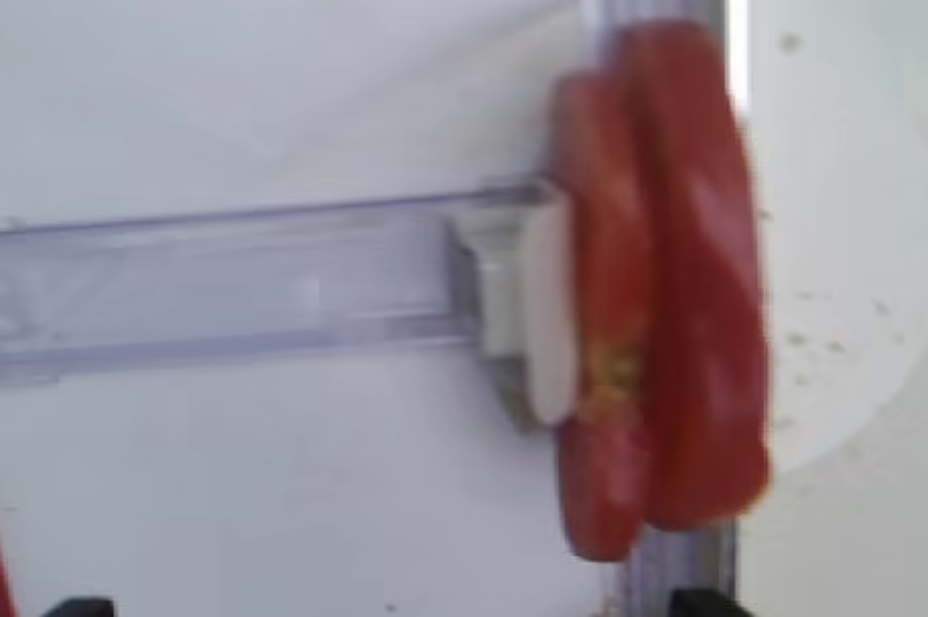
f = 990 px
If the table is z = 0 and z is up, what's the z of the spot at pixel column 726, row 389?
~6.9 cm
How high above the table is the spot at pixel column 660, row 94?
~5.5 cm
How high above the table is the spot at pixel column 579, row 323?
~5.1 cm
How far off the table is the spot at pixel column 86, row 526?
~0.0 cm
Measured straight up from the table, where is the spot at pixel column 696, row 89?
~5.5 cm
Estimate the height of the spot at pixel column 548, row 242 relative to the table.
~4.7 cm
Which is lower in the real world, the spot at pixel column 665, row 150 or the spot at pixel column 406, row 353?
The spot at pixel column 406, row 353
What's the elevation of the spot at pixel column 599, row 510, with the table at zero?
~5.6 cm
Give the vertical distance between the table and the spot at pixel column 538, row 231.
~4.6 cm
